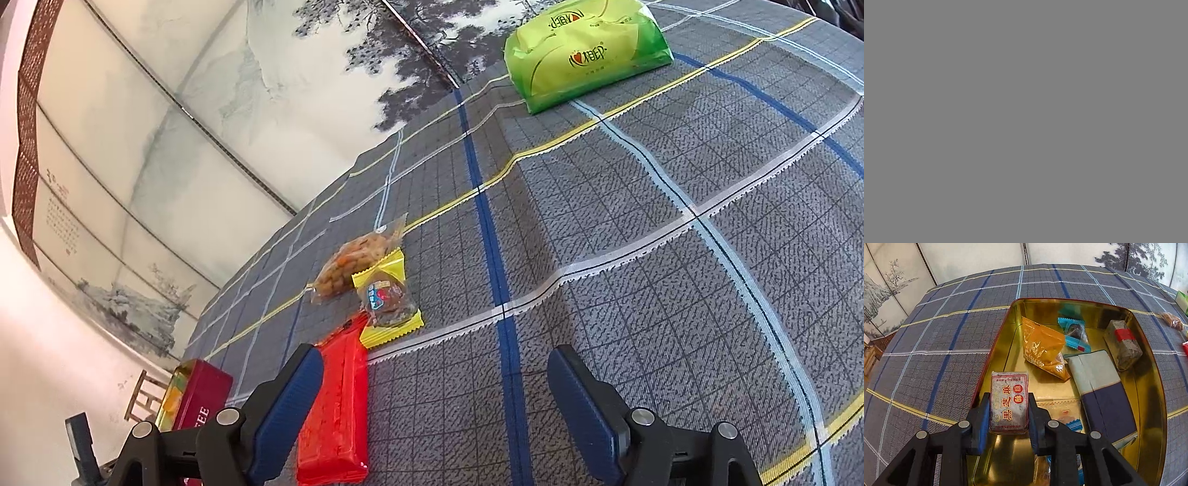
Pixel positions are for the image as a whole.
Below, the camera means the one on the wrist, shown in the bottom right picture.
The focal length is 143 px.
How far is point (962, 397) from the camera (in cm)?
17.0
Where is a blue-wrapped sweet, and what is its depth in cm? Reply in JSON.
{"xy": [1074, 333], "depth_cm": 16.5}
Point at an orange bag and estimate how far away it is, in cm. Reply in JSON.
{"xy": [1042, 349], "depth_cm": 15.0}
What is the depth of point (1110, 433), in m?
0.096
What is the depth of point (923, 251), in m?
0.464
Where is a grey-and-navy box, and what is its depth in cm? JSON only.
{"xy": [1100, 385], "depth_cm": 12.7}
